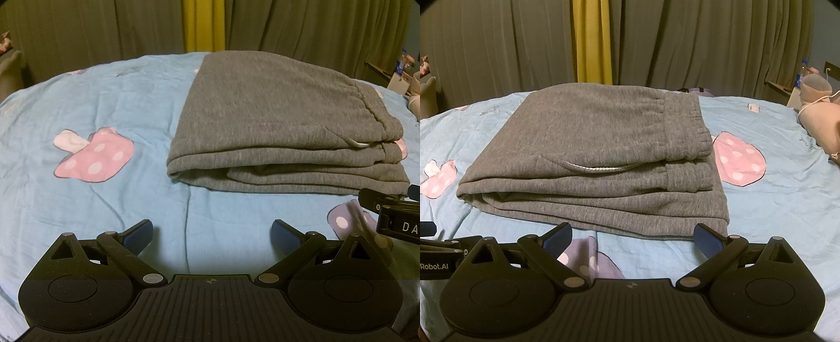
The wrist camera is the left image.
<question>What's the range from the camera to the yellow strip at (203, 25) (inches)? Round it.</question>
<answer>33</answer>
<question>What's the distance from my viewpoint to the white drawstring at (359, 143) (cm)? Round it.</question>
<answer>17</answer>
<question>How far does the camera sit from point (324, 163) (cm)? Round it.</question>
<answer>18</answer>
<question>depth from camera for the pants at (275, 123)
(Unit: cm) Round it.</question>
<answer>18</answer>
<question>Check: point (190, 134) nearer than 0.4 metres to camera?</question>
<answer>Yes.</answer>
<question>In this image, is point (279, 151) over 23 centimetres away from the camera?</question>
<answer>No.</answer>
